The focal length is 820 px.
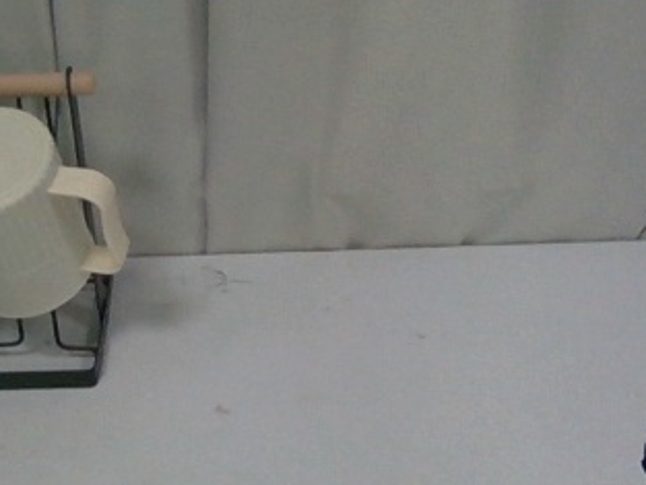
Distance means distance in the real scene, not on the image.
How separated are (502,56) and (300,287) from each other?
0.689ft

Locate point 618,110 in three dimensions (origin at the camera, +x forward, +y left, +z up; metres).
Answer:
(0.599, -0.202, 0.091)

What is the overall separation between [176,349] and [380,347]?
0.438 feet

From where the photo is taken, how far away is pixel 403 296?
1.971ft

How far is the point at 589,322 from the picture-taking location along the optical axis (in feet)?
1.92

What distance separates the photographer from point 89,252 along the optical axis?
0.46 metres

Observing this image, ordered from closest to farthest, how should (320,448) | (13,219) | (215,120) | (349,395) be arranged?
(13,219) → (320,448) → (349,395) → (215,120)

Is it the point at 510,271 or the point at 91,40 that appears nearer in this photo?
the point at 91,40

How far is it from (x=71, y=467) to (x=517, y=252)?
38.1cm

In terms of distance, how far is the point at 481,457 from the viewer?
1.530 feet

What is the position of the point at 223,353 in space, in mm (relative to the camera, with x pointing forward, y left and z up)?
(532, 65, -73)

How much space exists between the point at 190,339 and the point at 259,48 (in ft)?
0.64

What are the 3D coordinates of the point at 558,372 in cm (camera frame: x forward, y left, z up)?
(53.6, -14.5, -8.1)

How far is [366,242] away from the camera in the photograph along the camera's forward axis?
649mm

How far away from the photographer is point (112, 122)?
0.56 m

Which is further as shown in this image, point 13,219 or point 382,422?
point 382,422

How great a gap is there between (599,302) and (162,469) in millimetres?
334

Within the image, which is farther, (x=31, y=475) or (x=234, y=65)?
(x=234, y=65)

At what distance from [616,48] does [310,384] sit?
0.30 meters

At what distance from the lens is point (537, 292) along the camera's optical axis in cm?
61.5

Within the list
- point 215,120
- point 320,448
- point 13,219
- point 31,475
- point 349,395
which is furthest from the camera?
point 215,120

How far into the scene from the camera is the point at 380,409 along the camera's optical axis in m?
0.49

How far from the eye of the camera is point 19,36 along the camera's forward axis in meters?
0.50
